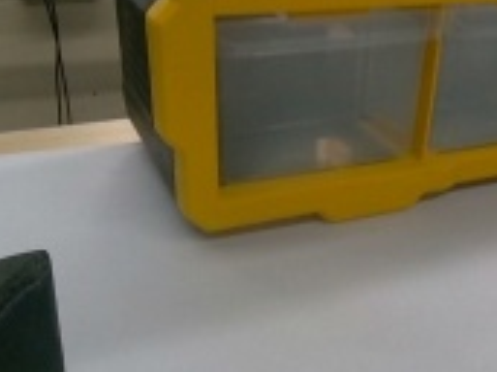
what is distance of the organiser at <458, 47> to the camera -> approx. 33.1 cm
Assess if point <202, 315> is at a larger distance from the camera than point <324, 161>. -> no
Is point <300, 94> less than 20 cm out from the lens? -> no
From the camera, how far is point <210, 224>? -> approx. 30.5 cm
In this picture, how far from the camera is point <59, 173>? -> approx. 37.7 cm
